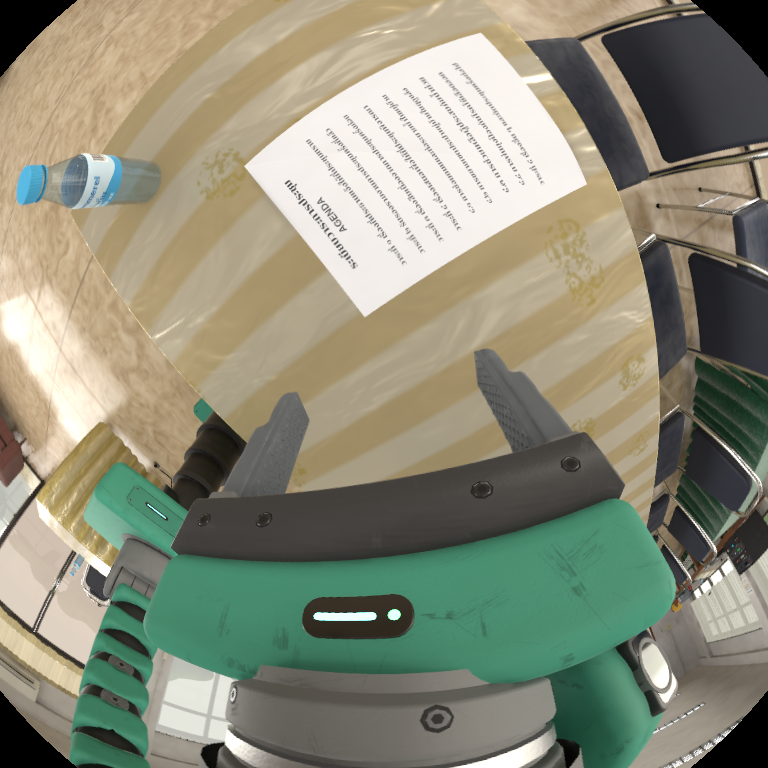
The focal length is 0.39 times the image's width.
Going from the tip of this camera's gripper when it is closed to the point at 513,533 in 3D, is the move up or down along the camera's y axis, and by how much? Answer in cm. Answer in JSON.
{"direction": "down", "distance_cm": 2.5}

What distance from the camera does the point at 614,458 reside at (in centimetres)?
41.1

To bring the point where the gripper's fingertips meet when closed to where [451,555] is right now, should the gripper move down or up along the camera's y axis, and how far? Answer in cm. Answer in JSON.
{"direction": "down", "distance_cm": 2.8}

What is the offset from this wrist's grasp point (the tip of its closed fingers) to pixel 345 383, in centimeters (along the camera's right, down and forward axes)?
(-4.6, -0.3, 18.5)

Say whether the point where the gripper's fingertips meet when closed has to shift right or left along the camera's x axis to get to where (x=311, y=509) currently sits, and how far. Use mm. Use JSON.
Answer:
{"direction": "left", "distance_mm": 18}

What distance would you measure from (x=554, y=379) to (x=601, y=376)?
0.272 ft

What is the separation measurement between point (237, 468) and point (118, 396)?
187.5 centimetres

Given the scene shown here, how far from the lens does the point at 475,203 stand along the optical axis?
0.789ft

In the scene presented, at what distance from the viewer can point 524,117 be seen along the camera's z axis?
189 millimetres

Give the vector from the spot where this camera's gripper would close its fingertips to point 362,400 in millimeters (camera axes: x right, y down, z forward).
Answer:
(-27, 18, 196)

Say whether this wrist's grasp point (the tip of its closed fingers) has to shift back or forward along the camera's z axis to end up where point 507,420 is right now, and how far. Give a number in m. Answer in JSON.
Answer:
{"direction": "back", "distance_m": 0.049}

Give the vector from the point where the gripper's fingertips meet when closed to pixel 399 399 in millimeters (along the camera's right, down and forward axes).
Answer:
(17, 16, 196)

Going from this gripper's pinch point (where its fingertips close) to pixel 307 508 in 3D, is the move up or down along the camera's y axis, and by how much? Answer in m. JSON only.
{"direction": "down", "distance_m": 0.027}

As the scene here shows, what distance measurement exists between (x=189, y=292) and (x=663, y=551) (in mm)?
2788

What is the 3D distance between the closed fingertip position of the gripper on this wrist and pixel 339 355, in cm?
17.9

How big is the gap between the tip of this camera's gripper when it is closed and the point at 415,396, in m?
0.197

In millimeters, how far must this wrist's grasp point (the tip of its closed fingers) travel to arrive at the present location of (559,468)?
106

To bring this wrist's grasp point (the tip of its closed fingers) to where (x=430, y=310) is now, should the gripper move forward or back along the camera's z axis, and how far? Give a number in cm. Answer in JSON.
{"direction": "forward", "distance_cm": 14.4}

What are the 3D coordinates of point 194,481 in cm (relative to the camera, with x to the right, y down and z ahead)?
(-45.3, 23.3, 58.1)

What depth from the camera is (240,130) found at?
0.197m
